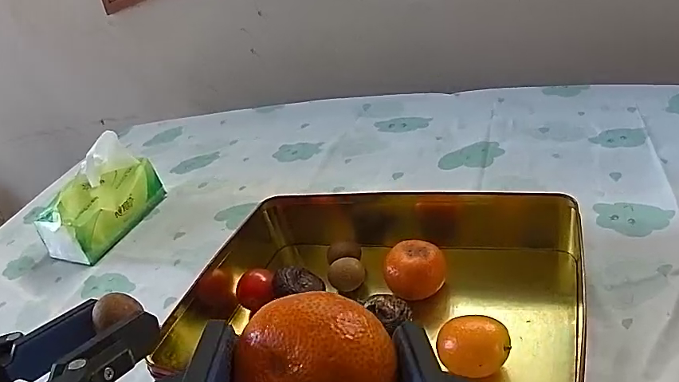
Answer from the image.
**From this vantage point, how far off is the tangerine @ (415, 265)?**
Around 12 inches.

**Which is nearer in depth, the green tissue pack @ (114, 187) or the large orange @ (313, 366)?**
The closer one is the large orange.

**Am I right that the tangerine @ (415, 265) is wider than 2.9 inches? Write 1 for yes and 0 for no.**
0

